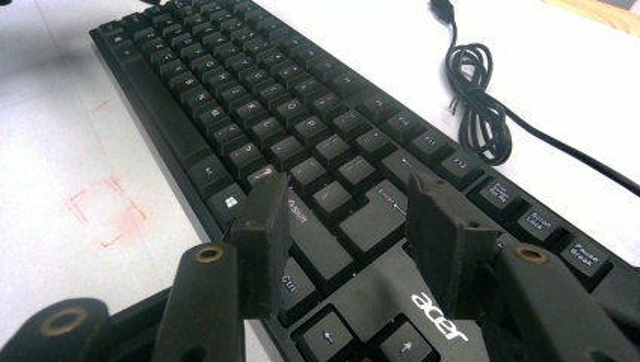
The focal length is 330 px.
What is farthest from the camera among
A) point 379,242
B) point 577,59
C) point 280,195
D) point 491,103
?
point 577,59

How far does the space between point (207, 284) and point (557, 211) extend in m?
0.178

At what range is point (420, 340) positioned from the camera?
114mm

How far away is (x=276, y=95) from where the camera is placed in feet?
0.637

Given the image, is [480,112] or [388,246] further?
[480,112]

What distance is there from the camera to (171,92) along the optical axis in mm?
210

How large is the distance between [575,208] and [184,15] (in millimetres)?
297

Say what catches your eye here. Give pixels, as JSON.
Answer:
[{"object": "cable coil", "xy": [476, 106]}]

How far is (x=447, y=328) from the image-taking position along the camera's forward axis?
0.388 ft

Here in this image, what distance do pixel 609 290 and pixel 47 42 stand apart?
409 mm

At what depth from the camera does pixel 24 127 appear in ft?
0.703

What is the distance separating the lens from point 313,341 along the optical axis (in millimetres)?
114

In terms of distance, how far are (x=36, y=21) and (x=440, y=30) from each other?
365mm

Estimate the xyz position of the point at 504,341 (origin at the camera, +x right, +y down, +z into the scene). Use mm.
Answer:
(37, 33, 66)

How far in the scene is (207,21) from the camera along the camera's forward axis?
9.96 inches

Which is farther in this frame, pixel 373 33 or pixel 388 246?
pixel 373 33

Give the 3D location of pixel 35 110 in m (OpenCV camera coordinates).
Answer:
(-0.196, -0.048, 0.225)

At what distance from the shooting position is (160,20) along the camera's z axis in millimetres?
260
